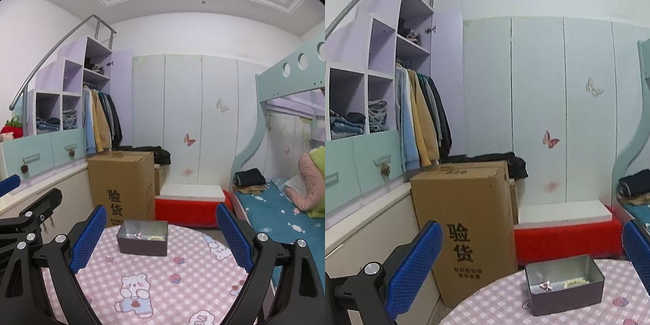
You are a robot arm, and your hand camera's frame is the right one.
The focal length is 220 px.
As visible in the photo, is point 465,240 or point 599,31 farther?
point 599,31

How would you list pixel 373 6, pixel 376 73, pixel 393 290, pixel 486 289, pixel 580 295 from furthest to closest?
pixel 373 6
pixel 376 73
pixel 486 289
pixel 580 295
pixel 393 290

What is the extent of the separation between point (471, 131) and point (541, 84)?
636 millimetres

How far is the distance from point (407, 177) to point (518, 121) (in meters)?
0.884

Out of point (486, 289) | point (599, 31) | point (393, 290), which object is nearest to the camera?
point (393, 290)

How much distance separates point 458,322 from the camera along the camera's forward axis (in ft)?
1.188

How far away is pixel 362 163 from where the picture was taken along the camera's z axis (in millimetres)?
872

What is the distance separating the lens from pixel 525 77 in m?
1.562

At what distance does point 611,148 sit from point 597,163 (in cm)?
17.1

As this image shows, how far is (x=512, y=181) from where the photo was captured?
143.8 centimetres

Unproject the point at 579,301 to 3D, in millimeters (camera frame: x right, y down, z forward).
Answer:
(160, 268, 344)

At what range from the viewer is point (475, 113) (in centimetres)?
167.5

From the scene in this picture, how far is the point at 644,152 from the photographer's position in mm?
1480

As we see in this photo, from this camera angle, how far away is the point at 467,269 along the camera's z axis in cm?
110.0

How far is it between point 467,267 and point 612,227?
967mm

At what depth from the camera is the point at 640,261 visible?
0.254 feet

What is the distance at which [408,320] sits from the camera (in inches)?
33.53

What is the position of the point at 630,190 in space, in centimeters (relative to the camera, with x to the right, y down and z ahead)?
(96.2, 20.1, 130.8)

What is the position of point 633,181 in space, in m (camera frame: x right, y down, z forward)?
(1.029, 0.143, 1.357)

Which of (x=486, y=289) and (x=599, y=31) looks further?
(x=599, y=31)

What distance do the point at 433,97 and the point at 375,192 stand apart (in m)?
0.753

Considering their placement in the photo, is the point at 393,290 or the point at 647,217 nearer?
the point at 393,290

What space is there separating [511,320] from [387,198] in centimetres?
81.4
